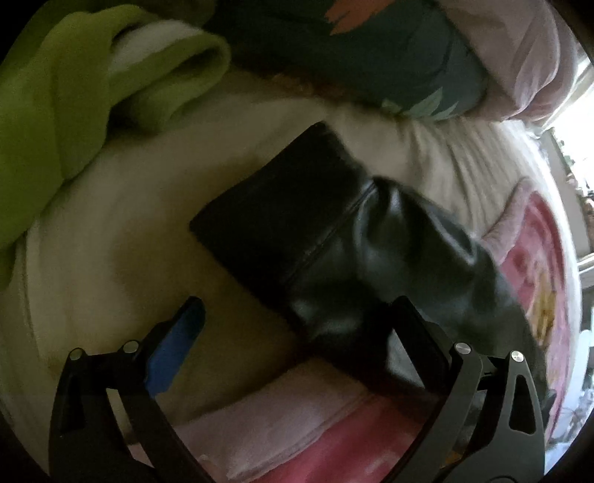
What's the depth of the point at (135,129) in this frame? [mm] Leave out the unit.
127
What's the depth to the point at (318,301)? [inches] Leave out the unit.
3.6
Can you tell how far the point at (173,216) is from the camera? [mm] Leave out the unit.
117
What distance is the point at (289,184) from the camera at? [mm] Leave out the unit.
101
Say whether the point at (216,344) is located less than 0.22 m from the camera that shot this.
Yes
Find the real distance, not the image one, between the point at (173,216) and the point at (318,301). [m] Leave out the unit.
0.092
